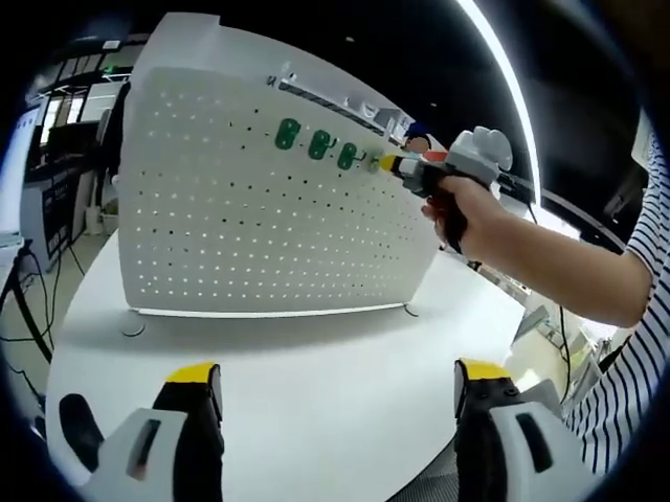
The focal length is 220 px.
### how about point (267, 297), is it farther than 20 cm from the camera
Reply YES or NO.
YES

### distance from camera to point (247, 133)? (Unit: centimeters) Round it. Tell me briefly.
The distance between the lens and point (247, 133) is 23 cm.

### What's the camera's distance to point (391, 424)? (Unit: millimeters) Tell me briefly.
Point (391, 424) appears at a camera distance of 265 mm.

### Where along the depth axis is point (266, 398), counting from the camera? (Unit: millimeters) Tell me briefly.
The estimated depth of point (266, 398) from the camera is 247 mm.

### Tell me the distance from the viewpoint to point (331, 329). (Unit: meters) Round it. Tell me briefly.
Point (331, 329) lies at roughly 0.44 m from the camera.

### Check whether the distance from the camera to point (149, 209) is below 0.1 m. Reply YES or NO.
NO

